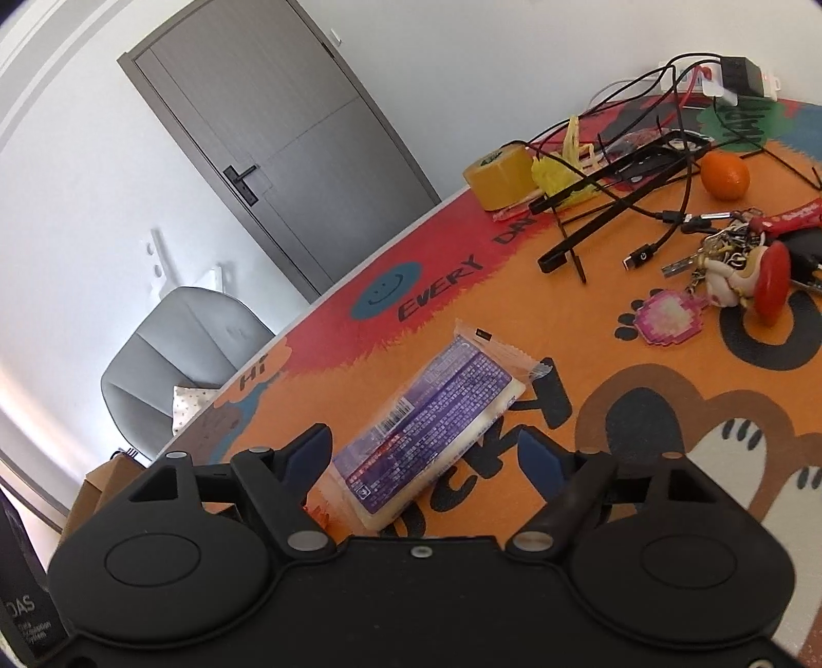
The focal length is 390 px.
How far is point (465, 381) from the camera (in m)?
0.205
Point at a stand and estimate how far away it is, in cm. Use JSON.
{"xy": [617, 206], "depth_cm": 27.0}
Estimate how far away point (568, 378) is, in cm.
20.4
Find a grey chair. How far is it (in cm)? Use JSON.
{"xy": [180, 360], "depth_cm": 86.2}
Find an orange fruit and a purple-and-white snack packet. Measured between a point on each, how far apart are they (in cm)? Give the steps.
Orange fruit: pixel (725, 175), depth ≈ 19.7 cm
Purple-and-white snack packet: pixel (432, 422), depth ≈ 19.7 cm
Difference in the image plane ≈ 27.2 cm
Depth difference = 19.7 − 19.7 = 0.0 cm
Distance = √(difference in the image plane² + depth difference²) = √(27.2² + 0.0²) = 27.2 cm
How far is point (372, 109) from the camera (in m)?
1.674
